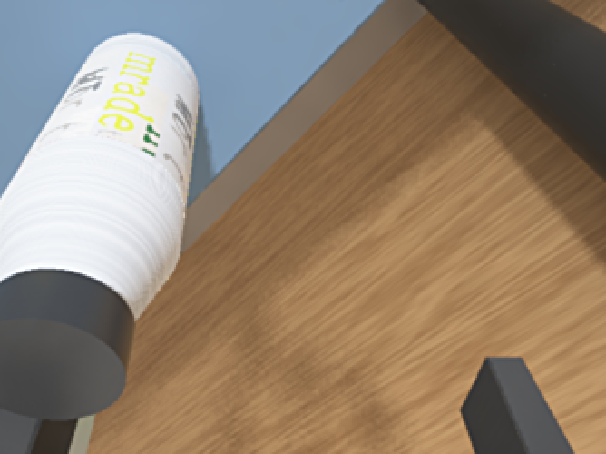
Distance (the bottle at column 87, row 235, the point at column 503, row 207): 55 centimetres.
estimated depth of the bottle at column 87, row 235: 11 centimetres.
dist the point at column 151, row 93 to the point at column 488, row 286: 46 centimetres.
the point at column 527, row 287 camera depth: 51 centimetres.
